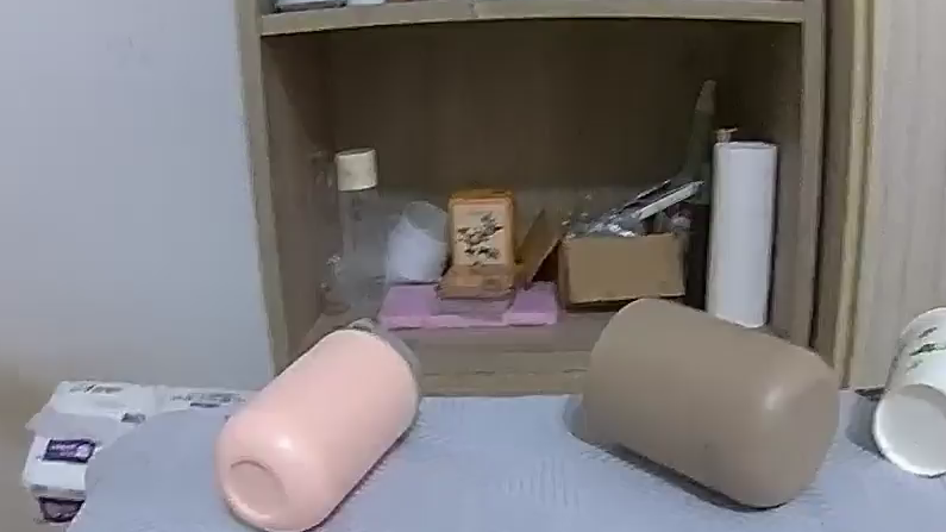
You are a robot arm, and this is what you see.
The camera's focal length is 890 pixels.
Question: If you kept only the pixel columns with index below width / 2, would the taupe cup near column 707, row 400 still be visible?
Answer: no

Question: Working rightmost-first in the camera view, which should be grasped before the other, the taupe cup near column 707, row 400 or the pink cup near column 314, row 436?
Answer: the taupe cup

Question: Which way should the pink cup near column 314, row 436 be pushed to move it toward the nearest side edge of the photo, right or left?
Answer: left

